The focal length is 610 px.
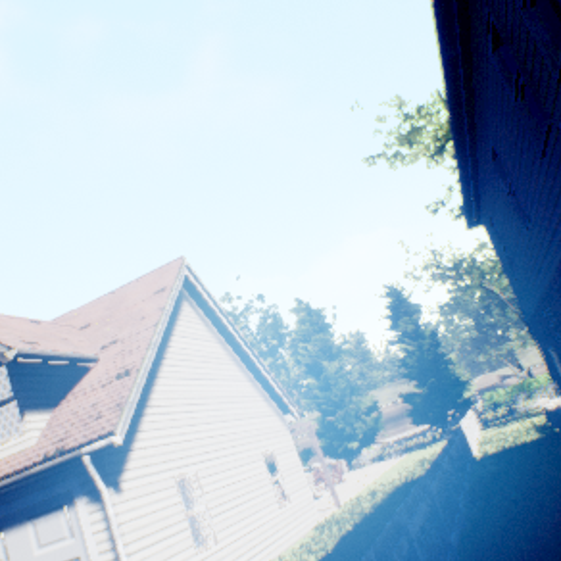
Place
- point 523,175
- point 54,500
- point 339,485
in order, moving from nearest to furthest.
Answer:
point 523,175, point 54,500, point 339,485

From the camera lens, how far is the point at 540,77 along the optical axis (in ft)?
21.7

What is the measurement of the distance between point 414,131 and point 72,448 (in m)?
31.6

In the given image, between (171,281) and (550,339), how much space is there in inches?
352

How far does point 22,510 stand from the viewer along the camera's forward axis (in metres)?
10.4

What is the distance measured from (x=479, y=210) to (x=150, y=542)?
12.4 meters

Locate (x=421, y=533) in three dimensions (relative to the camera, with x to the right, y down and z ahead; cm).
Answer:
(165, 301, 714)

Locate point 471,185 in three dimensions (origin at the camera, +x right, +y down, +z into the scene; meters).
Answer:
(4.59, -2.22, 15.39)

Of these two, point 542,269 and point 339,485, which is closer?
point 542,269

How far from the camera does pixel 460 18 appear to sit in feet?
28.2

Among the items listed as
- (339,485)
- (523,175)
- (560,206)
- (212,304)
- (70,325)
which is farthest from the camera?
(339,485)

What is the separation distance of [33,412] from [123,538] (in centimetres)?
307

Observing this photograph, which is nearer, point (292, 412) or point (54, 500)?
point (54, 500)

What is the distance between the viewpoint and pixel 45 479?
10.3 m

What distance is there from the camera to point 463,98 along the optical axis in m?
10.9

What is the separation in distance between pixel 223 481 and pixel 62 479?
4.46 metres

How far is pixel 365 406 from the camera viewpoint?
46710 mm

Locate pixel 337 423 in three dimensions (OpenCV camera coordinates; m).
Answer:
(4.07, 10.73, 44.83)

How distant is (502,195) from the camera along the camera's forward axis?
1243cm

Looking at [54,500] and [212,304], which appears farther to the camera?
[212,304]

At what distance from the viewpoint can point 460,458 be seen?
15887 millimetres

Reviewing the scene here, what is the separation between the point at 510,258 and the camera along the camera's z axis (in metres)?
15.4

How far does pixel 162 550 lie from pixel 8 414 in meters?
10.7
